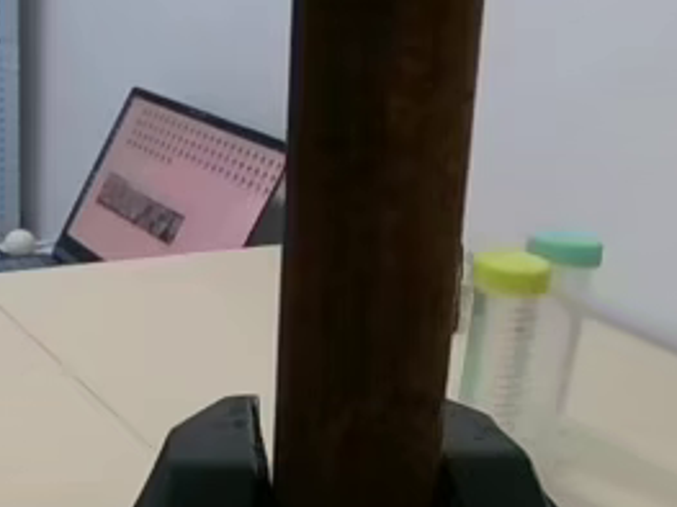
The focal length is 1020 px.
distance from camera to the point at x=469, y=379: 18.8 in.
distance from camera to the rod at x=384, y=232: 2.7 in.
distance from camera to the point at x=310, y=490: 2.8 in.
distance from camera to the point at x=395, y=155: 2.7 in.
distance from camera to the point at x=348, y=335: 2.7 in.
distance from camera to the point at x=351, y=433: 2.8 in.
